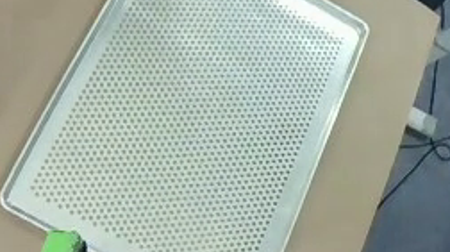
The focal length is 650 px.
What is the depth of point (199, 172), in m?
0.718
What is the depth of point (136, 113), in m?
0.714
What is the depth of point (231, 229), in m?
0.712
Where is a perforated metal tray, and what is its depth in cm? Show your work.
Position in the image: (175, 145)
Edges: (76, 55), (312, 175)
Size in the image = √((312 - 76)² + (175 - 55)²) = 265 px
True size ≈ 30.6 cm
Distance from the camera = focal length × true size / size in the image = 650 × 30.6 / 265 = 75.1 cm
